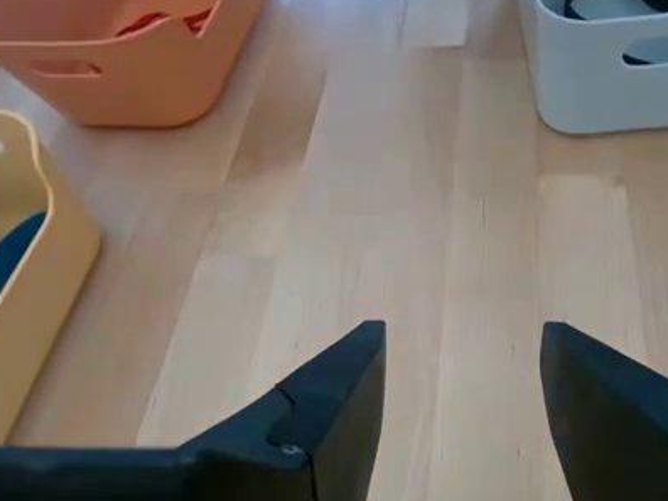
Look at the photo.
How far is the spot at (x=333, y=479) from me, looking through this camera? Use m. 0.069 m
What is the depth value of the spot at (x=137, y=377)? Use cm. 28.7 cm
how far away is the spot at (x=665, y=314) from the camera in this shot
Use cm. 23.4 cm
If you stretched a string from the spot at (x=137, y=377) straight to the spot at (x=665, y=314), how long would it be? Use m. 0.258 m
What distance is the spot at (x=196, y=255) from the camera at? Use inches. 12.6 in
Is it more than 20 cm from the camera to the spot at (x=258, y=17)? yes
